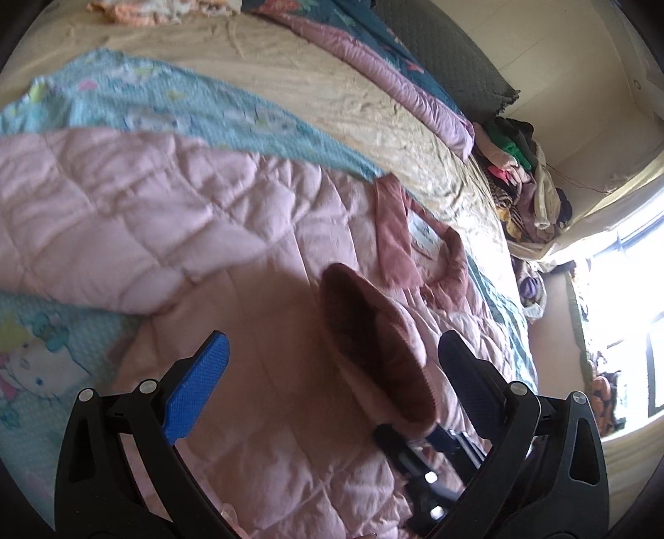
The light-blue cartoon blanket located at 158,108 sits twenty-two centimetres from the camera.
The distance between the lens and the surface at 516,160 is one hundred twenty centimetres.
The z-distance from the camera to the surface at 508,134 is one hundred twenty-two centimetres.
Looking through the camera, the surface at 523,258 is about one hundred thirty-eight centimetres away.
